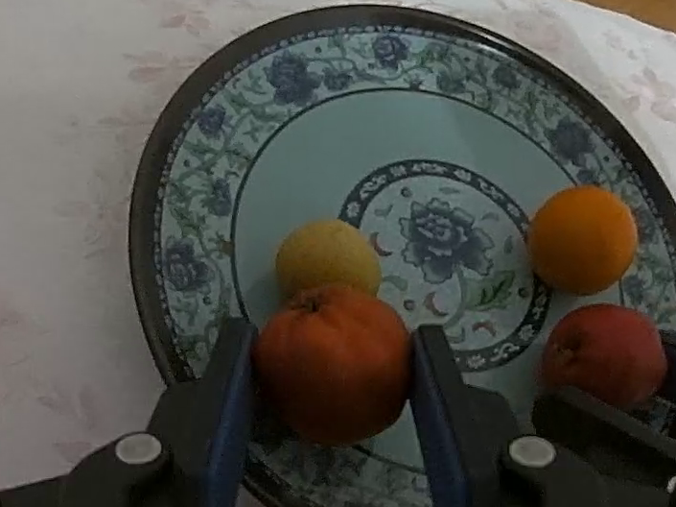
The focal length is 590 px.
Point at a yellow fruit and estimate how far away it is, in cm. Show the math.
Pixel: (326, 257)
Edges: (274, 264), (376, 254)
Size in pixels = √((376 - 274)² + (264 - 254)²) = 102 px
Real size ≈ 2.4 cm
Distance = focal length · real size / size in pixels = 590 · 2.4 / 102 = 13.9 cm
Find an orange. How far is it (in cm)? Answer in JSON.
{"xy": [583, 238], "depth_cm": 15.0}
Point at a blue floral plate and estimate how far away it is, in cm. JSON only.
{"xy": [449, 70], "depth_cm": 20.2}
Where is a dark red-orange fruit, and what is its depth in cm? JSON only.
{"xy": [334, 363], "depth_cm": 10.4}
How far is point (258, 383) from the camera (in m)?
0.11
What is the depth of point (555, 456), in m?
0.07
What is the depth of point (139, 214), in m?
0.13
